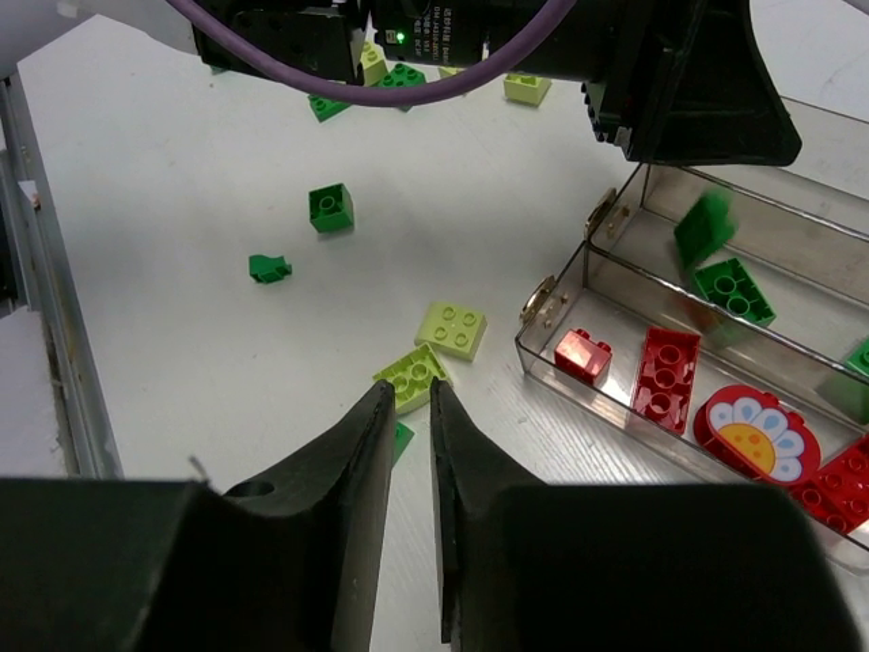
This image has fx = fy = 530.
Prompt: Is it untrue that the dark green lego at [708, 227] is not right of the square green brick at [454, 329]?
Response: Yes.

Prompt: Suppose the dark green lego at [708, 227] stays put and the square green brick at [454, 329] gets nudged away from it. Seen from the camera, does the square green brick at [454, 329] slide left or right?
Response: Left.

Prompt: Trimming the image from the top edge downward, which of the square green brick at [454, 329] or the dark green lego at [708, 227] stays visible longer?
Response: The square green brick.

